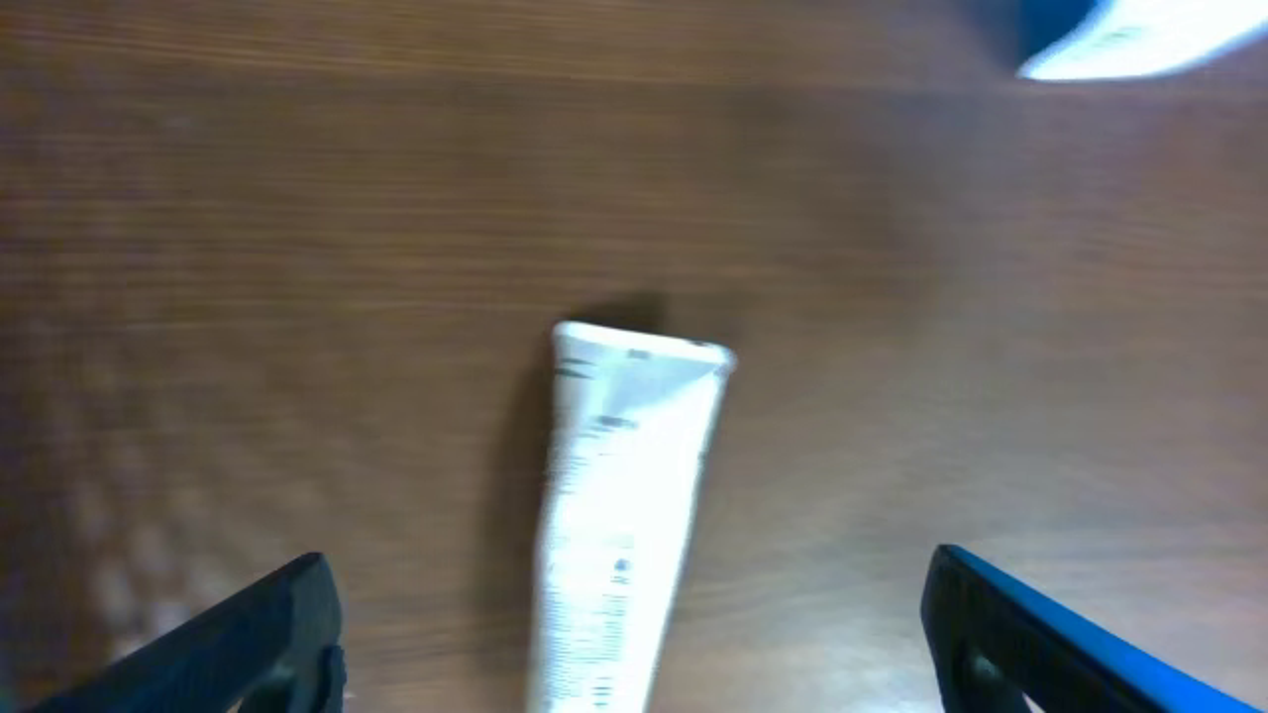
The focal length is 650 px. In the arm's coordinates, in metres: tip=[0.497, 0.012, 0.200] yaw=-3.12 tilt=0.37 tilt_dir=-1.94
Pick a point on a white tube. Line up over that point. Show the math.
White tube: at (640, 383)
Spot straight below the gripper: (568, 388)
Error right in the image: about 0.030 m
Error up in the image: about 0.003 m
Image right, in the arm's axes = (cos(yaw), sin(yaw)) = (cos(-3.12), sin(-3.12)) = (-1.000, -0.022)
Image up, in the arm's axes = (-sin(yaw), cos(yaw)) = (0.022, -1.000)
Move = error right * image right + error up * image up = 0.030 * (-1.000, -0.022) + 0.003 * (0.022, -1.000) = (-0.030, -0.004) m
New position = tip + move = (0.497, 0.012) + (-0.030, -0.004) = (0.467, 0.008) m
Length of the move = sqrt((-0.030)^2 + (-0.004)^2) = 0.030 m
Lined up before moving (within 0.02 m)? 0.030 >= 0.02, so no
